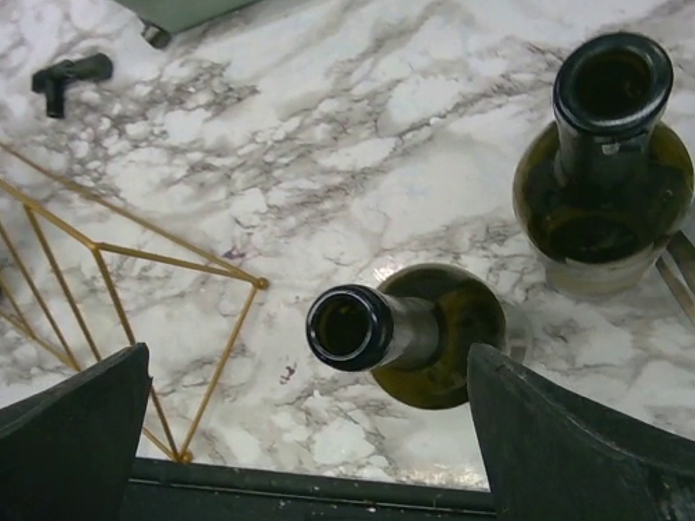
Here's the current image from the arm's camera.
From where this photo was taken, how far away is the point at <657, 362>?
38.7 cm
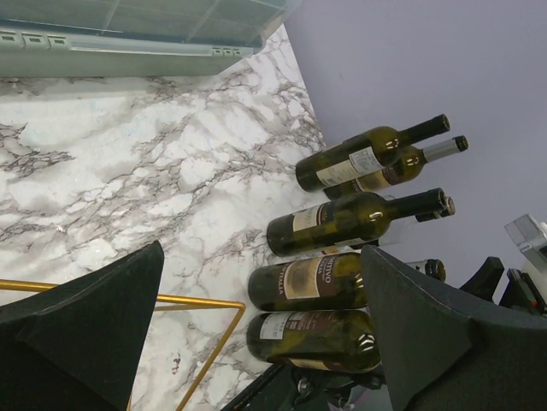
From where this photo was taken, how far away is the point at <11, 181>?
35.1 cm
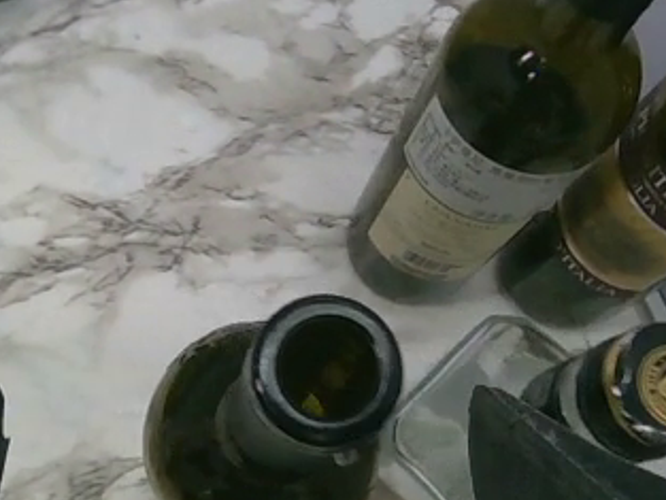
From where this photo was taken, how far away is the point at <426, 122>?
32.8 cm
